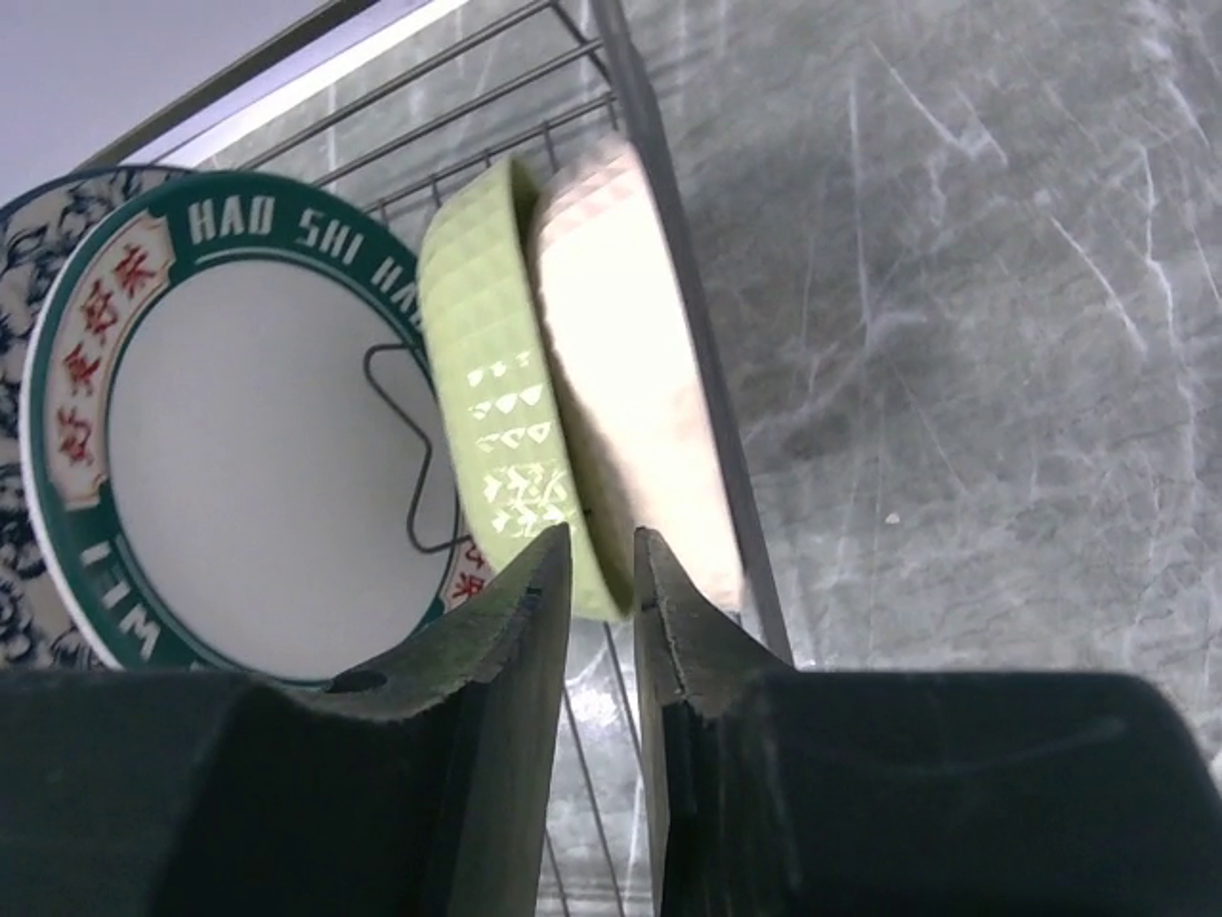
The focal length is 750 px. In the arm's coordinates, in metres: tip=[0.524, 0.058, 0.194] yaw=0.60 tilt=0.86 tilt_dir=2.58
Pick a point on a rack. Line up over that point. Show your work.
Rack: pixel (596, 874)
Going straight down, the gripper lands at: (678, 512)
Error right in the picture ≈ -0.095 m
Error up in the picture ≈ -0.211 m
Picture right, in the arm's axes = (cos(yaw), sin(yaw)) = (cos(0.60), sin(0.60)) = (0.825, 0.565)
Picture up, in the arm's axes = (-sin(yaw), cos(yaw)) = (-0.565, 0.825)
Move = error right × picture right + error up × picture up = -0.095 × (0.825, 0.565) + (-0.211) × (-0.565, 0.825) = (0.041, -0.228) m
New position = tip + move = (0.524, 0.058) + (0.041, -0.228) = (0.565, -0.170) m
Distance to move = √(0.041² + (-0.228)²) = 0.232 m
Lined up already (within 0.02 m)? 0.232 ≥ 0.02, so no
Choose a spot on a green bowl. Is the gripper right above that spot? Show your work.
Green bowl: pixel (527, 478)
Going straight down, the gripper lands at: (678, 512)
Error right in the picture ≈ -0.034 m
Error up in the picture ≈ 0.009 m
Picture right, in the arm's axes = (cos(yaw), sin(yaw)) = (cos(0.60), sin(0.60)) = (0.825, 0.565)
Picture up, in the arm's axes = (-sin(yaw), cos(yaw)) = (-0.565, 0.825)
Move = error right × picture right + error up × picture up = -0.034 × (0.825, 0.565) + 0.009 × (-0.565, 0.825) = (-0.033, -0.012) m
New position = tip + move = (0.524, 0.058) + (-0.033, -0.012) = (0.491, 0.046) m
Distance to move = √((-0.033)² + (-0.012)²) = 0.035 m
Lined up (within 0.02 m)? 0.035 ≥ 0.02, so no
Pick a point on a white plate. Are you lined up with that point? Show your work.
White plate: pixel (226, 476)
Going straight down, the gripper lands at: (678, 512)
Error right in the picture ≈ -0.145 m
Error up in the picture ≈ 0.002 m
Picture right, in the arm's axes = (cos(yaw), sin(yaw)) = (cos(0.60), sin(0.60)) = (0.825, 0.565)
Picture up, in the arm's axes = (-sin(yaw), cos(yaw)) = (-0.565, 0.825)
Move = error right × picture right + error up × picture up = -0.145 × (0.825, 0.565) + 0.002 × (-0.565, 0.825) = (-0.121, -0.080) m
New position = tip + move = (0.524, 0.058) + (-0.121, -0.080) = (0.403, -0.022) m
Distance to move = √((-0.121)² + (-0.080)²) = 0.145 m
Lined up (within 0.02 m)? 0.145 ≥ 0.02, so no
